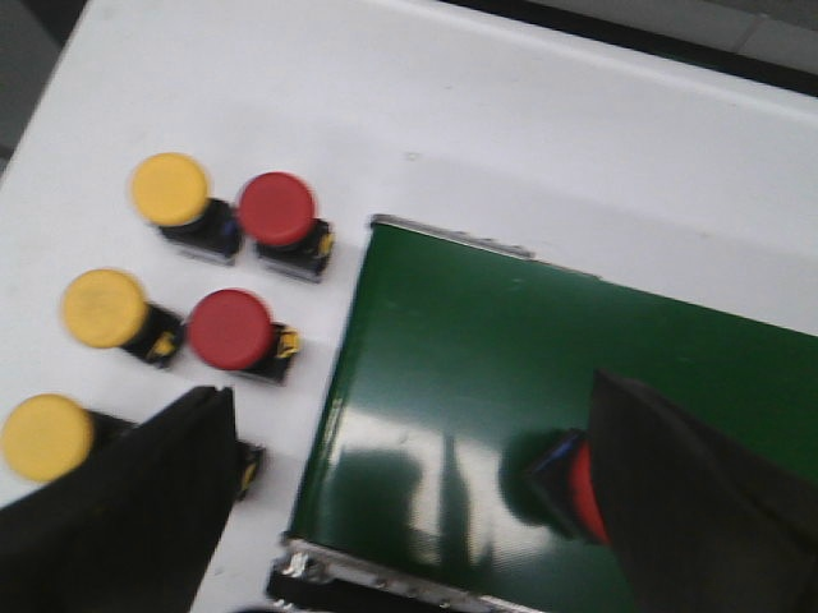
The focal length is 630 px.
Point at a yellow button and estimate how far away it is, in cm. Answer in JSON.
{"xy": [169, 184], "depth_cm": 29.8}
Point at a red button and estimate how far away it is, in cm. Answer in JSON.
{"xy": [231, 322], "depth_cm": 27.9}
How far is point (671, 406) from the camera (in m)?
0.099
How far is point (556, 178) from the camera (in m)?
0.385
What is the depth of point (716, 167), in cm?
39.0
